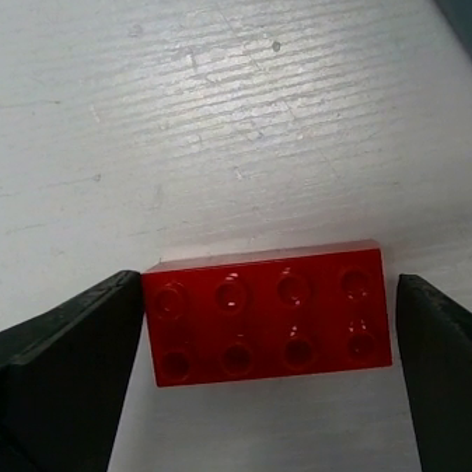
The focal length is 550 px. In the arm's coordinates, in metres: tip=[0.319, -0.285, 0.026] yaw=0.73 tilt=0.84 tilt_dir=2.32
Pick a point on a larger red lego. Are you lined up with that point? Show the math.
Larger red lego: pixel (301, 310)
Going straight down, the gripper lands at: (266, 285)
Gap right in the picture ~ 0.009 m
Gap up in the picture ~ -0.004 m
Picture right, in the arm's axes = (cos(yaw), sin(yaw)) = (cos(0.73), sin(0.73)) = (0.745, 0.667)
Picture up, in the arm's axes = (-sin(yaw), cos(yaw)) = (-0.667, 0.745)
Move = gap right * picture right + gap up * picture up = 0.009 * (0.745, 0.667) + (-0.004) * (-0.667, 0.745) = (0.009, 0.003) m
Goal = tip + move = (0.319, -0.285) + (0.009, 0.003) = (0.328, -0.282) m
Length of the move = sqrt(0.009**2 + 0.003**2) = 0.009 m
Lined up (within 0.02 m)? 0.009 < 0.02, so yes
